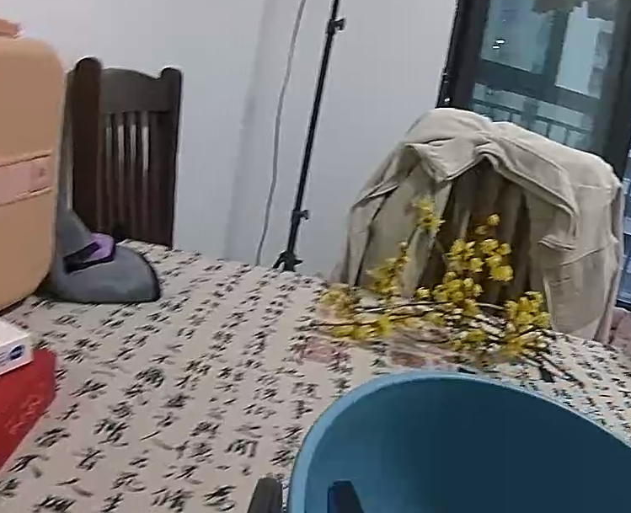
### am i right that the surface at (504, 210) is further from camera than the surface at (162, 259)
yes

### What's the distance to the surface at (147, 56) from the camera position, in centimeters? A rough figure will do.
The surface at (147, 56) sits about 116 centimeters away.

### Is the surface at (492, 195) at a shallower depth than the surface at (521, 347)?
no

